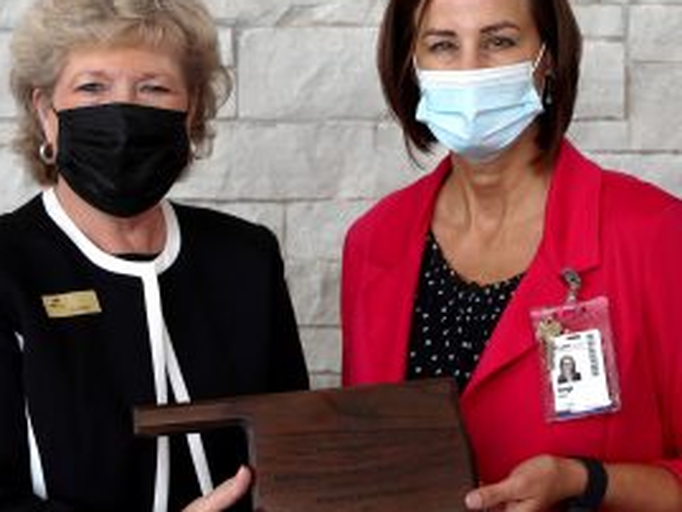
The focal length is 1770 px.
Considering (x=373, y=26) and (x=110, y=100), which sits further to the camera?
(x=373, y=26)

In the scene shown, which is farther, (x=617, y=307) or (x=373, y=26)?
(x=373, y=26)

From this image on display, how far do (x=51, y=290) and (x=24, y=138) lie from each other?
262 millimetres

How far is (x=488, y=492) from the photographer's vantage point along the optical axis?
2.18 metres

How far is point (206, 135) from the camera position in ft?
8.45

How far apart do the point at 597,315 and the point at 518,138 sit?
0.31m

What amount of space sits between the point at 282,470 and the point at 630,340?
520mm

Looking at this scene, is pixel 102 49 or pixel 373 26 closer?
pixel 102 49

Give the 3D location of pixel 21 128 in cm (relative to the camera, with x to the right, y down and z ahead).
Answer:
(-46, -18, 252)

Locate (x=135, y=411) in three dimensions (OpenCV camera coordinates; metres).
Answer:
(-0.25, 0.19, 2.17)

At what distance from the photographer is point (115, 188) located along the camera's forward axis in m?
2.36

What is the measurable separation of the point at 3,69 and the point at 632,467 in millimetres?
1693

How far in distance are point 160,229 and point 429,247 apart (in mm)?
389

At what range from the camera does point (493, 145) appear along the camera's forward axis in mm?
2474

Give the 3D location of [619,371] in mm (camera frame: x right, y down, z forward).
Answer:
(378, 156, 2388)

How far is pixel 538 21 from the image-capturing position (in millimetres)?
2493

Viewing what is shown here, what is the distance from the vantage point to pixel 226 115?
11.3 feet

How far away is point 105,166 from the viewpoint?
92.8 inches

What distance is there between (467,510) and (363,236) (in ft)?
1.91

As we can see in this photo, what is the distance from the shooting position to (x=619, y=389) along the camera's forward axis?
2373mm

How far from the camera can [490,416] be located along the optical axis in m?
2.41
